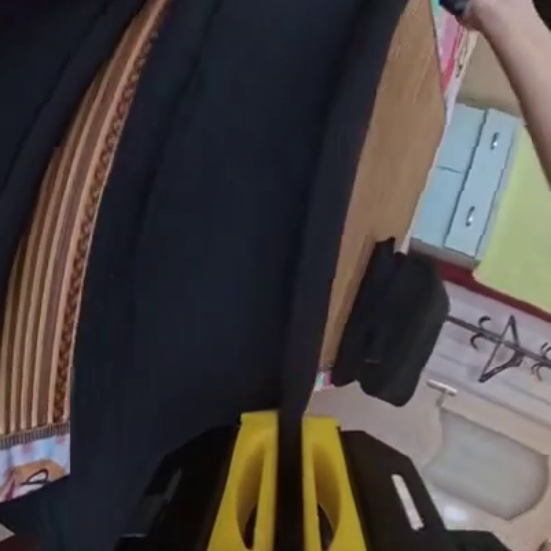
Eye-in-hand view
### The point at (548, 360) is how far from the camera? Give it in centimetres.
Roughly 232.1 centimetres.

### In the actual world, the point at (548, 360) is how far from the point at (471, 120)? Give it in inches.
About 66.7 inches, straight-line.

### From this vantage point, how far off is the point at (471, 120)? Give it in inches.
Looks like 87.1 inches.

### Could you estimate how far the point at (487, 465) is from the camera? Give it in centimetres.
Approximately 246.0 centimetres.

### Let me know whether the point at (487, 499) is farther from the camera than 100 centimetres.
Yes.

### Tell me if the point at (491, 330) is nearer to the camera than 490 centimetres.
Yes.

